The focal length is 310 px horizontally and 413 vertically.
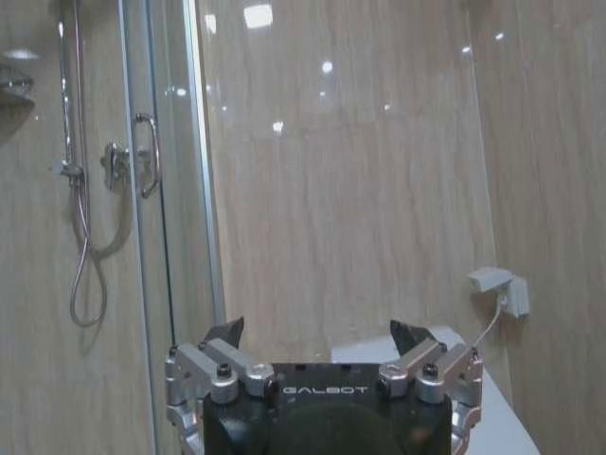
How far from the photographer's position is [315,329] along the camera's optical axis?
1041 millimetres

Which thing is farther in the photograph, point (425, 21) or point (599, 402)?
point (425, 21)

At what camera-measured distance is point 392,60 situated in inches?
44.31

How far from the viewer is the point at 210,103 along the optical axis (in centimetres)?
108.5

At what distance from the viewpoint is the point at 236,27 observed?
1124 millimetres

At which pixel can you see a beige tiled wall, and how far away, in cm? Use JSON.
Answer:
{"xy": [342, 189], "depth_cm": 110.3}

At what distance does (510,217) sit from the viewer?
1006 mm

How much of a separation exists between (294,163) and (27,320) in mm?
917

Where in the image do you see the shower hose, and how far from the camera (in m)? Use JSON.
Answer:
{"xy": [83, 256], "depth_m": 0.936}

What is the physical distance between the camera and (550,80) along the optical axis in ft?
2.657

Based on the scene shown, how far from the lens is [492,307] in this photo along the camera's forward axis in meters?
1.026

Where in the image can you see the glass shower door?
(156, 189)

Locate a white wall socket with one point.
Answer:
[502,290]

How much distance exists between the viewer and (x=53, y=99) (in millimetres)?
931

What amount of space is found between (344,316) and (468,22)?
0.940 metres

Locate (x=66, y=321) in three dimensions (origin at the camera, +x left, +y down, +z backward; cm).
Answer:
(72.2, 20.5, -93.3)

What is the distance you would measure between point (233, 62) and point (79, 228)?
65.5 centimetres

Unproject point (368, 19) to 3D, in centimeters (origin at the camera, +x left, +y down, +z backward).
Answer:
(-24.4, -59.3, -112.9)

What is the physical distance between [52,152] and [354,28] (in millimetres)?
1049

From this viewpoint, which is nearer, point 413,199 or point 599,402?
point 599,402
